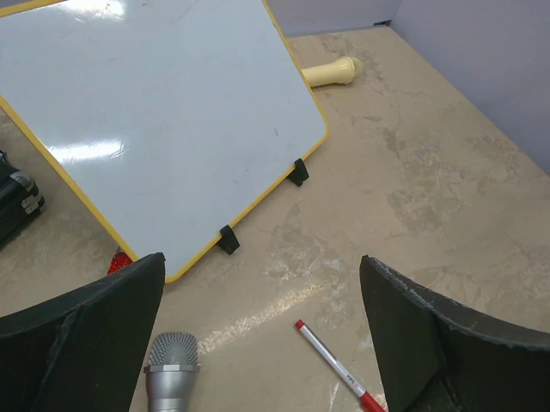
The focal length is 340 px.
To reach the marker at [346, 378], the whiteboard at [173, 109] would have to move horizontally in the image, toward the right.
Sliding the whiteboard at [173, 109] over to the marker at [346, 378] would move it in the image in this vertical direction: down.
